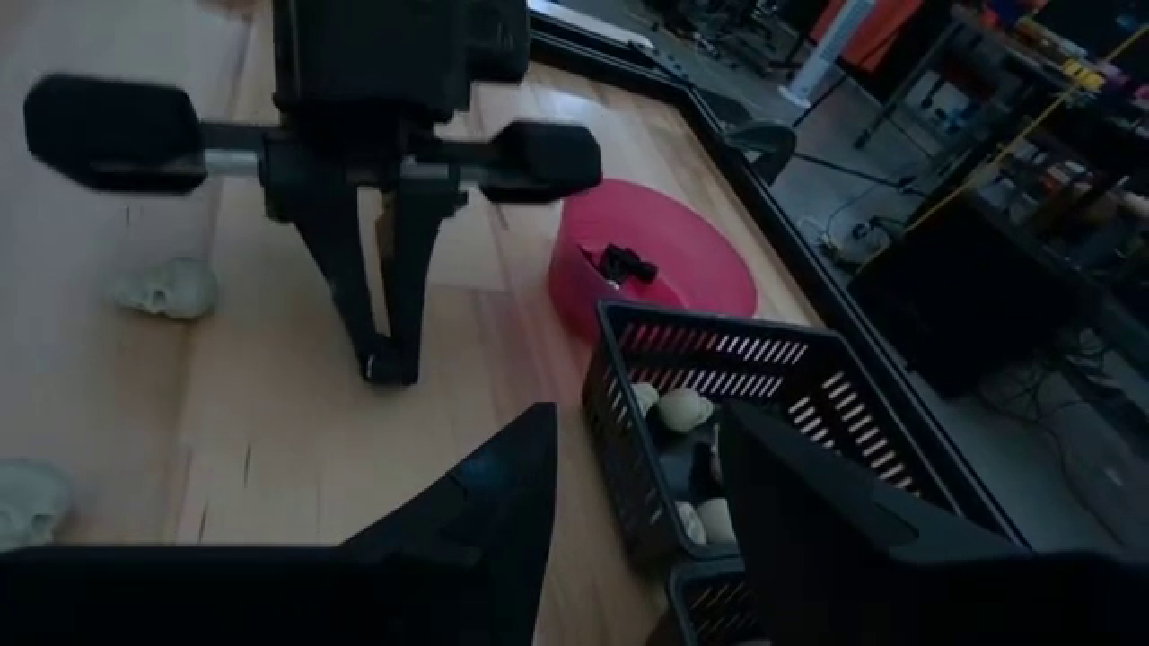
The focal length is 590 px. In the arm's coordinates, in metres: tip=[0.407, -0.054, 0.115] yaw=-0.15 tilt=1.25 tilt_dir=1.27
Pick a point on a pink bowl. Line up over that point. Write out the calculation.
Pink bowl: pixel (620, 214)
Spot straight below the gripper: below the picture
Offset right in the picture: about 0.053 m
Offset up in the picture: about 0.247 m
Picture right, in the arm's axes = (cos(yaw), sin(yaw)) = (cos(-0.15), sin(-0.15)) = (0.989, -0.149)
Picture up, in the arm's axes = (-sin(yaw), cos(yaw)) = (0.149, 0.989)
Move = offset right * picture right + offset up * picture up = 0.053 * (0.989, -0.149) + 0.247 * (0.149, 0.989) = (0.089, 0.236) m
Goal = tip + move = (0.407, -0.054) + (0.089, 0.236) = (0.496, 0.182) m
Distance to move = sqrt(0.089^2 + 0.236^2) = 0.252 m
Lined up already (within 0.02 m)? 0.252 >= 0.02, so no
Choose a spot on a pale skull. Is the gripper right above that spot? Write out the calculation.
Pale skull: pixel (173, 289)
Spot straight below the gripper: below the picture
Offset right in the picture: about -0.127 m
Offset up in the picture: about 0.096 m
Picture right, in the arm's axes = (cos(yaw), sin(yaw)) = (cos(-0.15), sin(-0.15)) = (0.989, -0.149)
Picture up, in the arm's axes = (-sin(yaw), cos(yaw)) = (0.149, 0.989)
Move = offset right * picture right + offset up * picture up = -0.127 * (0.989, -0.149) + 0.096 * (0.149, 0.989) = (-0.111, 0.114) m
Goal = tip + move = (0.407, -0.054) + (-0.111, 0.114) = (0.296, 0.060) m
Distance to move = sqrt((-0.111)^2 + 0.114^2) = 0.159 m
Lined up (within 0.02 m)? 0.159 >= 0.02, so no
